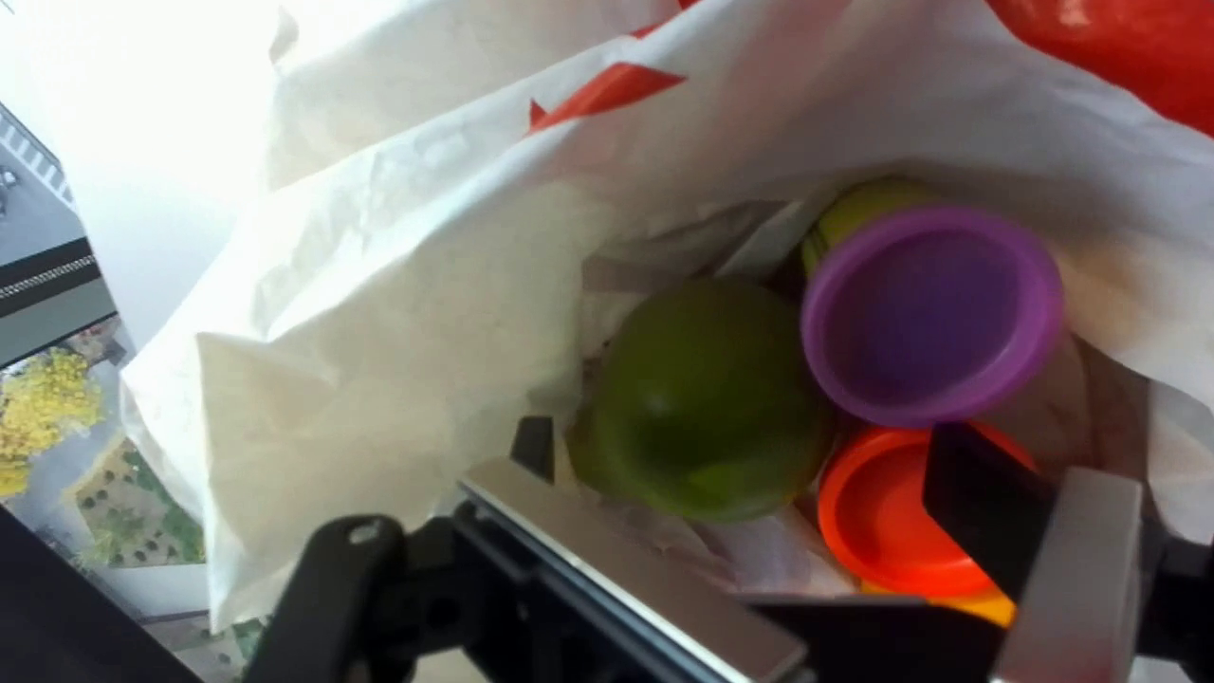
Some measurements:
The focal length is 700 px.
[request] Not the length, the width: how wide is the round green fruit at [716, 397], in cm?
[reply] 5.9 centimeters
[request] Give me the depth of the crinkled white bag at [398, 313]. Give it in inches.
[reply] 5.1 inches
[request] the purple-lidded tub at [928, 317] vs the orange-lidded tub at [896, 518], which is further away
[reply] the orange-lidded tub
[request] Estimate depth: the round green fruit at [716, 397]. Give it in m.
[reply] 0.158 meters
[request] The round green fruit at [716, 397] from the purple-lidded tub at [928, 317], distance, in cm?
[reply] 4.7 centimeters
